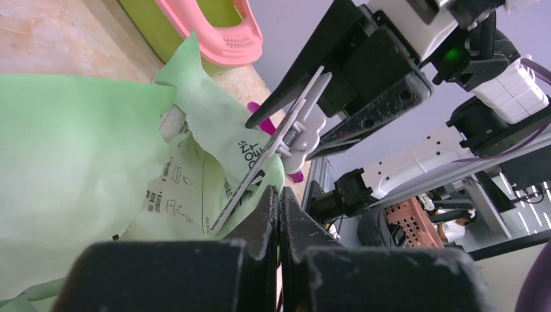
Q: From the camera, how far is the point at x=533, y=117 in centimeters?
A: 41.0
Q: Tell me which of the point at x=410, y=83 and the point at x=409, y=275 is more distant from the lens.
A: point at x=410, y=83
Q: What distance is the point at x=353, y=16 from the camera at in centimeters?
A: 19.4
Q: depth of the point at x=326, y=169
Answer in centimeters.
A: 90.0
